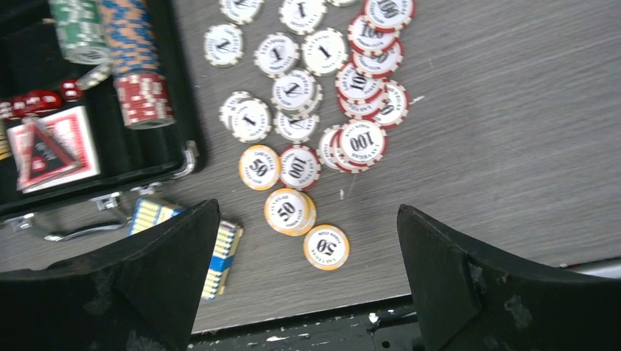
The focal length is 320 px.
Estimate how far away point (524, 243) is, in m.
0.244
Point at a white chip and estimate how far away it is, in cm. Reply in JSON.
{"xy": [222, 36], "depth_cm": 27.9}
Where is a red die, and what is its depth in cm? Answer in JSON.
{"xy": [72, 93], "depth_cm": 28.8}
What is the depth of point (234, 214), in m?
0.294
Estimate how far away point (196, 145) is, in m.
0.295
